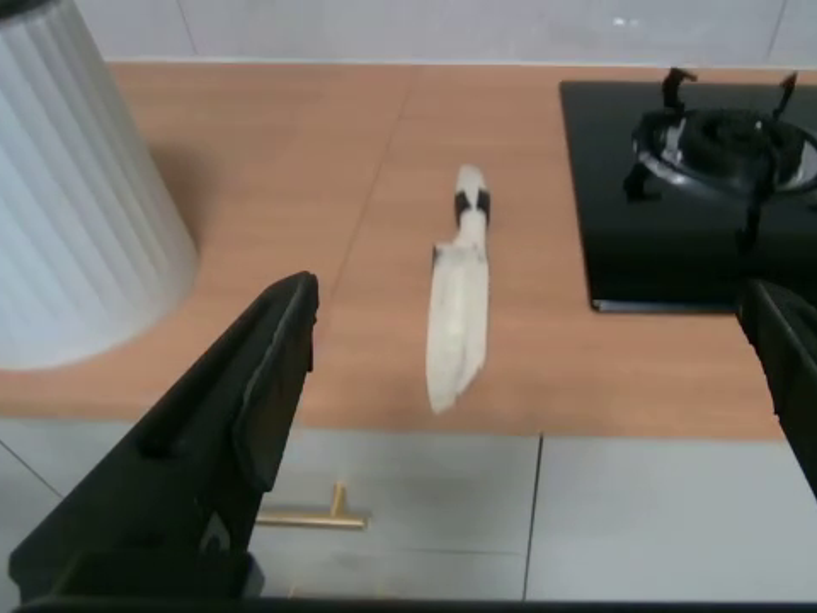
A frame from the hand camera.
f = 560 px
[request] The knife from the holder, distance in centimeters? Return JSON.
[reply] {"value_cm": 23.9}
[request] Please work out how wide the knife is. Give it in centimeters. Return JSON.
[reply] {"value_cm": 3.9}
